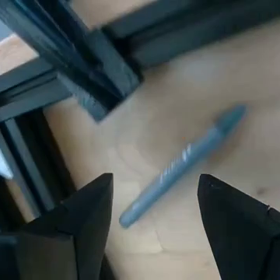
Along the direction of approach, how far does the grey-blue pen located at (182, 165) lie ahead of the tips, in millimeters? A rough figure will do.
13 mm.
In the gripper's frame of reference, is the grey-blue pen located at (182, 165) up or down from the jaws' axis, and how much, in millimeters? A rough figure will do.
4 mm up.
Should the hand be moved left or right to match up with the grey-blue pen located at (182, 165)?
Right.
